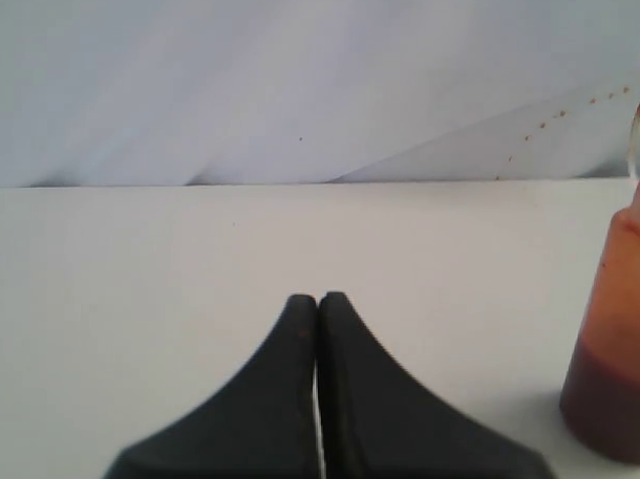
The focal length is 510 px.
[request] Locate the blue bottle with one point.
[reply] I'd need a view that shows the blue bottle, and this one doesn't.
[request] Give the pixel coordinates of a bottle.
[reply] [615, 343]
